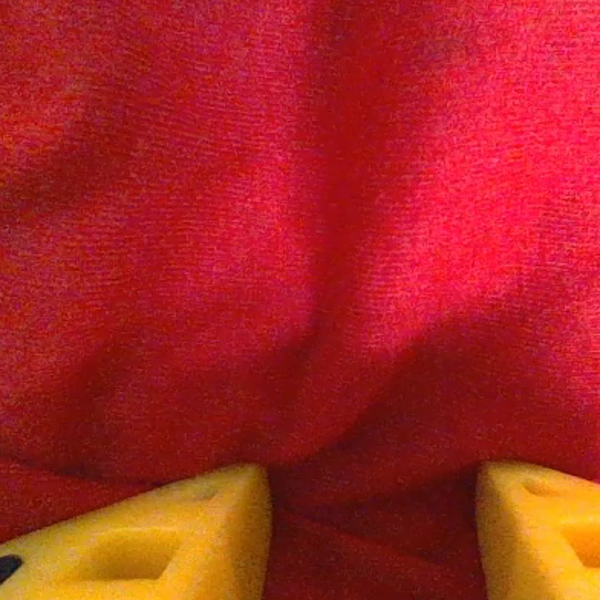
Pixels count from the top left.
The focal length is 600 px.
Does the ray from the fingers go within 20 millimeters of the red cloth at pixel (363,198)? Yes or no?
no
